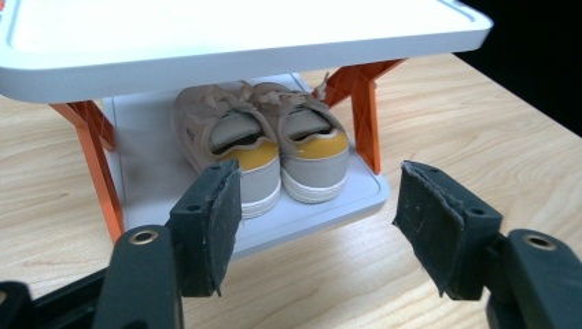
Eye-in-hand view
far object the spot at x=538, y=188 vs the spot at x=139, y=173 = the spot at x=538, y=188
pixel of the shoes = x=275, y=147
